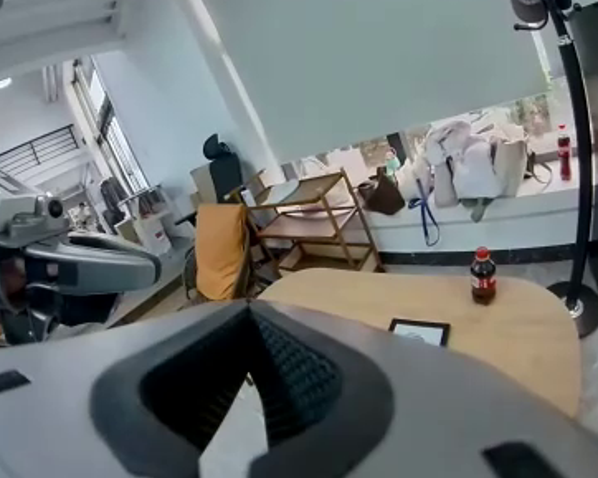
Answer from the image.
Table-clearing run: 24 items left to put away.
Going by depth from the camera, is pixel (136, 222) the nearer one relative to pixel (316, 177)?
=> No
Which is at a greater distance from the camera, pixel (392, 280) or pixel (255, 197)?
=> pixel (255, 197)
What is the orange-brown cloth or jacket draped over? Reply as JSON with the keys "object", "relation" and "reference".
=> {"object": "orange-brown cloth or jacket", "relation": "on", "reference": "chair"}
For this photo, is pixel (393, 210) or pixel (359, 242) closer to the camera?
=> pixel (393, 210)
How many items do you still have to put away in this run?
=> 24 items
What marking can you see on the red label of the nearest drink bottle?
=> White lettering
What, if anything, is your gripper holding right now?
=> Nothing
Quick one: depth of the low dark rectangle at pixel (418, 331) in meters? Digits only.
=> 0.64
